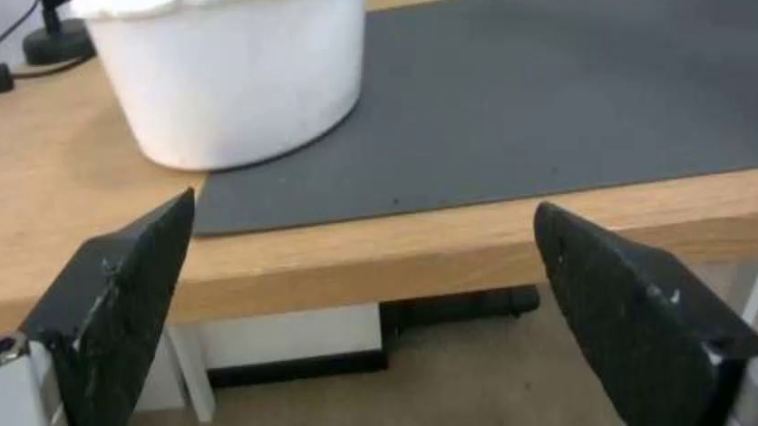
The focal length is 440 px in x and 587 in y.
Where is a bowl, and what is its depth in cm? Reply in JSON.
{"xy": [229, 52], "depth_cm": 27.0}
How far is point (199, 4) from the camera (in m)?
0.25
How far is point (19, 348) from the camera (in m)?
0.08
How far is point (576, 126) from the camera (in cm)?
28.9
